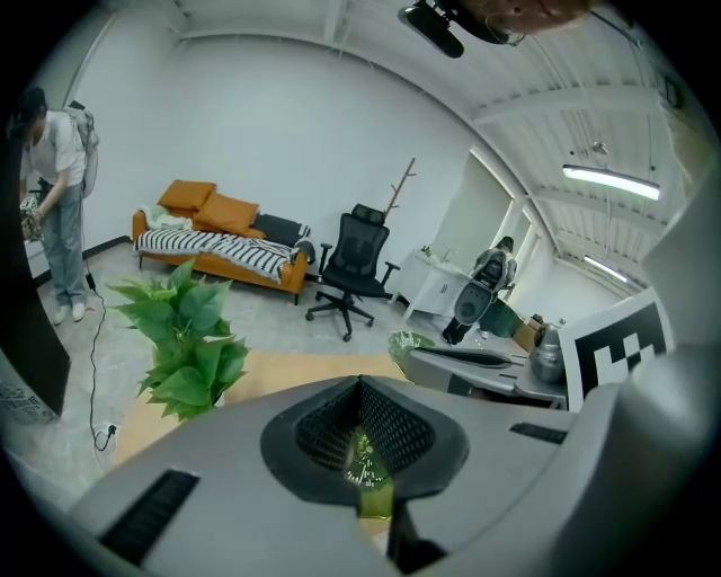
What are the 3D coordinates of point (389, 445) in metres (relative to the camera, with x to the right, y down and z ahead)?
(0.016, 0.080, 0.069)

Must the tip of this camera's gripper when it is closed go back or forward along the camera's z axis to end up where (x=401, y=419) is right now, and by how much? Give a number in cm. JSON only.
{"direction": "back", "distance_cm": 4.4}

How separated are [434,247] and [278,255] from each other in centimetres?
201.7

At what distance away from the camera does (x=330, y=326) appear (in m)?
1.46

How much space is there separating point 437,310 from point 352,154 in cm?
219.5

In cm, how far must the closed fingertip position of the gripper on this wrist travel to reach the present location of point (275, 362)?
45.9

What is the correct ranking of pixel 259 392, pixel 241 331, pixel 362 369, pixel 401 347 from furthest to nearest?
1. pixel 241 331
2. pixel 362 369
3. pixel 259 392
4. pixel 401 347

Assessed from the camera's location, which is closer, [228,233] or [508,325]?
[228,233]

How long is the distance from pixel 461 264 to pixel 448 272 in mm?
936

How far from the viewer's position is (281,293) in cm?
160.3

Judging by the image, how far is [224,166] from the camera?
1.26 metres

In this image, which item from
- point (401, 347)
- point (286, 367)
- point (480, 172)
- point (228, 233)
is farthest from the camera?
point (480, 172)

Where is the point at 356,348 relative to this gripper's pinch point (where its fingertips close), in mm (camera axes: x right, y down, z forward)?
(-21, 417, 1221)

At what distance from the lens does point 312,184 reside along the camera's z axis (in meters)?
1.62

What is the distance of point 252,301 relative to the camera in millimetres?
1338

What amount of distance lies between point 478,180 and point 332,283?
106.88 inches

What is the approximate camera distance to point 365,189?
1765 millimetres

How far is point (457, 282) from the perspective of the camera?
80.32 inches

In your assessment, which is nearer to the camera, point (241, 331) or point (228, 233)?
point (241, 331)

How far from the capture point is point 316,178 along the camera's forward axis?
1598 millimetres

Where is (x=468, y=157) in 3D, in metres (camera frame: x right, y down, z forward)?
(1.555, -1.891, 1.795)

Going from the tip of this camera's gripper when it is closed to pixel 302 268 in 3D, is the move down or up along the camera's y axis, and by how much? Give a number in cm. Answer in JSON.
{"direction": "up", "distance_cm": 23.0}

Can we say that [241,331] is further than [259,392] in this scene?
Yes

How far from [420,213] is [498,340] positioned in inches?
110.38

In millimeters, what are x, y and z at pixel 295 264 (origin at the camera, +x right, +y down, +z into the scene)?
(-501, -211, 1313)

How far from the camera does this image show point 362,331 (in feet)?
5.11

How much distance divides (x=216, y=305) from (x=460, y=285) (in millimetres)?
2448
